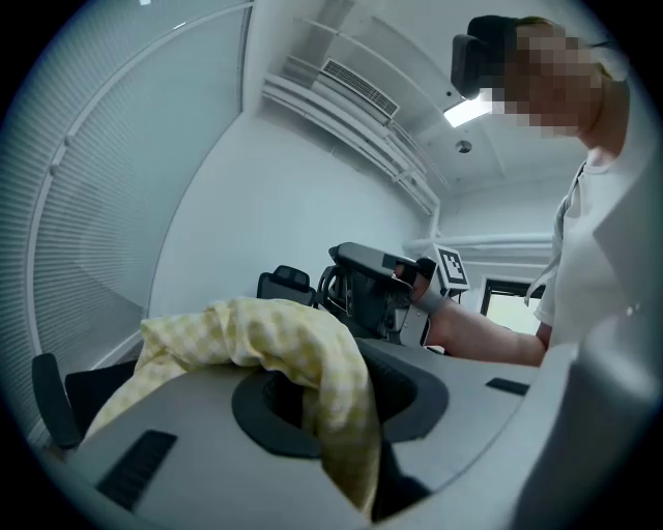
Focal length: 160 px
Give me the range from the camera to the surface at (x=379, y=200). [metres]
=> Approx. 2.19 m
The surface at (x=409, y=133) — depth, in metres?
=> Approx. 1.68 m
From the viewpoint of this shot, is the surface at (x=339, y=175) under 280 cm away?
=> Yep
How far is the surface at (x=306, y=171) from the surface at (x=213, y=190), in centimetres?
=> Approx. 102 cm
